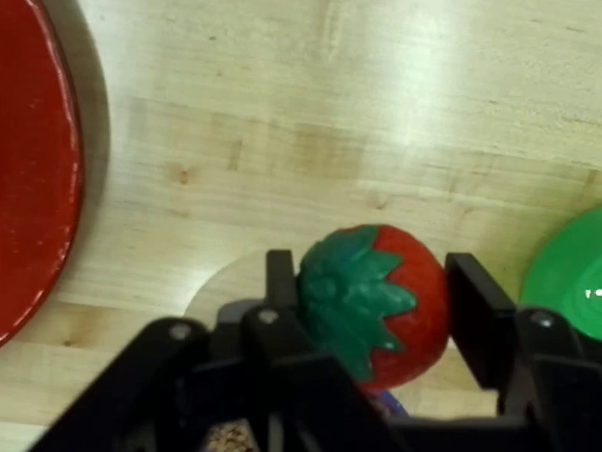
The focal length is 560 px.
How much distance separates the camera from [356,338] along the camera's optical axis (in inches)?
5.51

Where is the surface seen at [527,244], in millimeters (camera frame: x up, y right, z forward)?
(-9, 108, 275)

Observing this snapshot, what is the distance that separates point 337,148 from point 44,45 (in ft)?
0.409

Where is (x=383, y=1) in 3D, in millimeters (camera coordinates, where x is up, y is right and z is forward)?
(91, 33, 230)

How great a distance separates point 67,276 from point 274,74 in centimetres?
13.5

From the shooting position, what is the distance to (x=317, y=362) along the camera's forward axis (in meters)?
0.100

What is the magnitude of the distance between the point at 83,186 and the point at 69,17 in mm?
68

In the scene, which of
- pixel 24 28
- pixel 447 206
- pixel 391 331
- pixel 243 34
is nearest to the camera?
pixel 391 331

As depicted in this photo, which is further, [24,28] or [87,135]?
[87,135]

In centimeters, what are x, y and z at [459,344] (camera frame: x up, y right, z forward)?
(-3.3, 4.4, 15.8)

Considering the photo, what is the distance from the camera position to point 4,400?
0.284m

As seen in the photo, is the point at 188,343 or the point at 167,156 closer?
the point at 188,343

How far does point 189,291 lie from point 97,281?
0.144ft

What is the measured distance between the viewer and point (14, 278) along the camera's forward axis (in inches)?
9.40

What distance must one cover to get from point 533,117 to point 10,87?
0.716 ft

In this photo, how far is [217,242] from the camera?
0.261 metres

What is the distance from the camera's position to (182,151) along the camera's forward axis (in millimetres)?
244

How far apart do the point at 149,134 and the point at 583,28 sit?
0.615 feet

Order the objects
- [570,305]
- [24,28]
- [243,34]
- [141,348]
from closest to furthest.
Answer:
[141,348] → [24,28] → [243,34] → [570,305]

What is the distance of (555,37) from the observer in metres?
0.241

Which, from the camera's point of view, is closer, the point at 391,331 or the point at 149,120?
the point at 391,331

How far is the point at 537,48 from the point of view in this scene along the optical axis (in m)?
0.242

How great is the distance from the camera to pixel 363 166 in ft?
0.833
